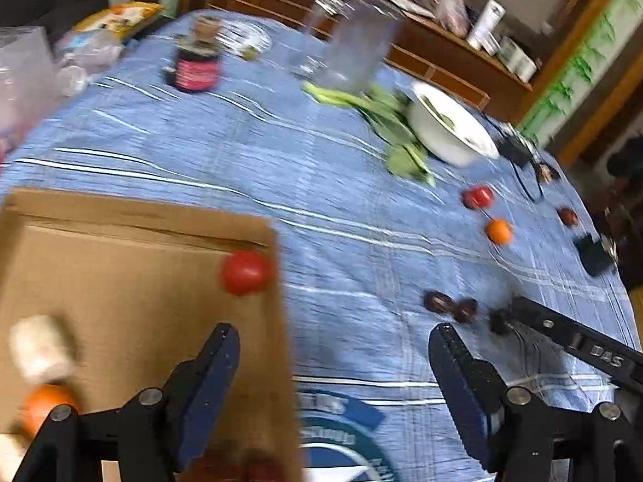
> Compared to the tomato at pixel (246, 273), does the box at pixel (118, 309) lie to the left or the right in this wrist-camera image?
left
> Considering only width, is the tomato at pixel (246, 273) too wide to pass between fingers opened to 20 mm?
yep
